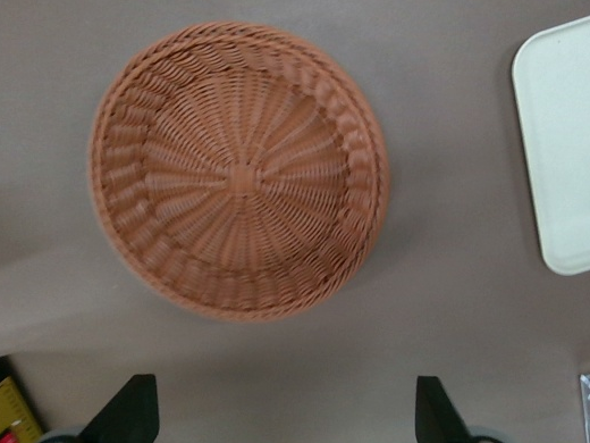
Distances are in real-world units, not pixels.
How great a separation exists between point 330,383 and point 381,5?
43.7 cm

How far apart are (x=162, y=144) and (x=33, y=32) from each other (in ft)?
0.535

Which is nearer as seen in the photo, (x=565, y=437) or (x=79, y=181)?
(x=79, y=181)

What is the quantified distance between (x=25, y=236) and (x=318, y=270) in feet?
1.115

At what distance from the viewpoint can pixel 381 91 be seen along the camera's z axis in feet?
1.486

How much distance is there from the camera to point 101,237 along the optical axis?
51.8cm

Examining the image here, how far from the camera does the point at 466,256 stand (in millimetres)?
496

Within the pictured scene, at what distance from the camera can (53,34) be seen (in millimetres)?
461

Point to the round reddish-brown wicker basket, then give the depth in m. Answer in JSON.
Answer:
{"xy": [238, 169], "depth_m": 0.474}

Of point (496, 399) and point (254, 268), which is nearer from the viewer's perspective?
point (254, 268)

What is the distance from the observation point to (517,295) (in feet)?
1.657

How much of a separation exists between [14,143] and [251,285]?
0.971 ft

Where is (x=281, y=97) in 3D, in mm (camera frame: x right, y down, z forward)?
(-12, -124, 449)

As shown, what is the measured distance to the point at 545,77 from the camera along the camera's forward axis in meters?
0.437

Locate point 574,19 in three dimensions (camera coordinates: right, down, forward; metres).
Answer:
(0.275, -0.198, 0.422)

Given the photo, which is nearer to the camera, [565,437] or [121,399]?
[121,399]

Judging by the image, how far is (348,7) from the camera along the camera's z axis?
1.426ft

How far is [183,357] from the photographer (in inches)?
21.88
